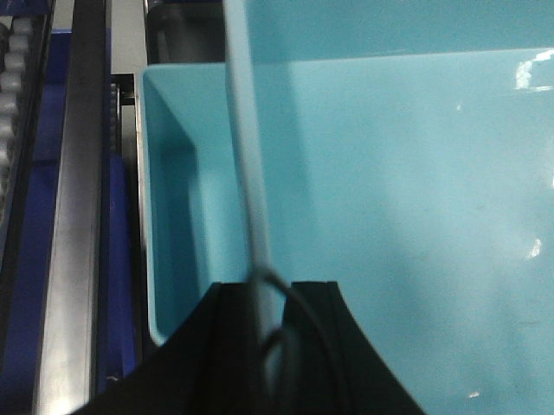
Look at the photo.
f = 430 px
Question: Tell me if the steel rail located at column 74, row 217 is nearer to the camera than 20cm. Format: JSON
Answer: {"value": false}

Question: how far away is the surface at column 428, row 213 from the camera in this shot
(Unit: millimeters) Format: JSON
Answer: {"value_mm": 212}

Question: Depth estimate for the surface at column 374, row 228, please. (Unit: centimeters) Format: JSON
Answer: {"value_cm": 21.0}

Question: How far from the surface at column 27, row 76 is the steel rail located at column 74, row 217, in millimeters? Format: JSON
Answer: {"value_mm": 226}

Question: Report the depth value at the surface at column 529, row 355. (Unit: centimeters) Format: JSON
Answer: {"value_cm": 20.6}

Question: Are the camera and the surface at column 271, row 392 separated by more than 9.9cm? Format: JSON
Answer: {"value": false}

